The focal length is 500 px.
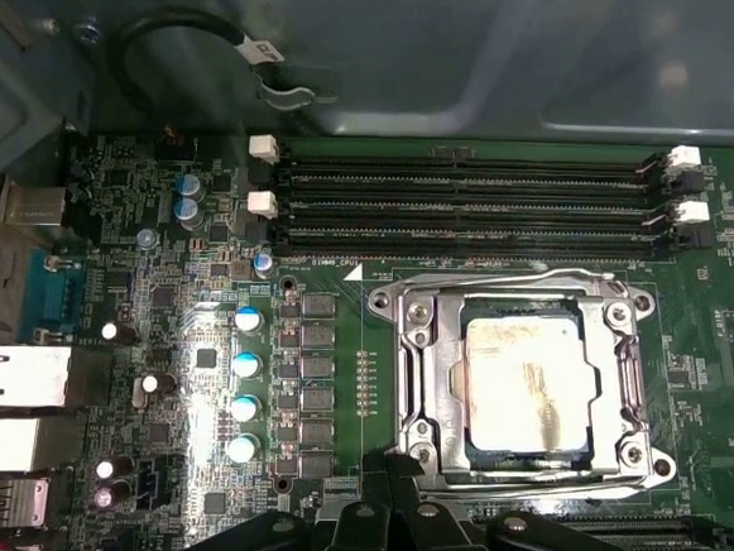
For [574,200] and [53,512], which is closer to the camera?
[53,512]

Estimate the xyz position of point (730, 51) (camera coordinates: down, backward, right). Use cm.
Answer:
(-6.5, -14.8, 10.6)

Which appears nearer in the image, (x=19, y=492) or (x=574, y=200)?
(x=19, y=492)

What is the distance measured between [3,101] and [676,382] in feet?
0.714

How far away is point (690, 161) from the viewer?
176 mm

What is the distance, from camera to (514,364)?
16.6 cm

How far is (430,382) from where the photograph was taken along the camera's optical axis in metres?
0.164

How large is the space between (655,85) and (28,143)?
0.187 meters

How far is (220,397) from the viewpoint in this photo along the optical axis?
0.164 metres

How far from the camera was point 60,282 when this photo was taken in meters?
0.161

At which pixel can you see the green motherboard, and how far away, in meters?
(334, 357), 0.170 meters

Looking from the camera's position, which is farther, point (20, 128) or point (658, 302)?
point (658, 302)

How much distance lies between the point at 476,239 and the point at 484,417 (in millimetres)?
62

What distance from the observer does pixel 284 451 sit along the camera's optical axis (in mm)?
161

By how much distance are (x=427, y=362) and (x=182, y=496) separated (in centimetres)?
9.0

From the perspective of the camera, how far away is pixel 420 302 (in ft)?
0.557

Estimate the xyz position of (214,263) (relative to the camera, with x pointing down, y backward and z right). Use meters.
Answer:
(-0.004, -0.174, -0.053)

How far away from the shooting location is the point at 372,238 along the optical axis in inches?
7.02
